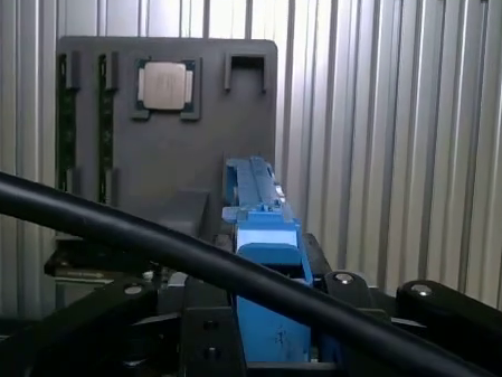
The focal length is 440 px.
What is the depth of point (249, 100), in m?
0.41
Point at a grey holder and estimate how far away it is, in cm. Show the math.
Pixel: (166, 129)
Opposite edges: (57, 136), (274, 141)
Span in pixels = sqrt((274 - 57)^2 + (141 - 136)^2) = 217 px
Actual span ≈ 19.9 cm
Depth = focal length * actual span / span in pixels = 440 * 19.9 / 217 = 40.4 cm
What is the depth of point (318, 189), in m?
0.42
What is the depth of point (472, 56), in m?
0.41
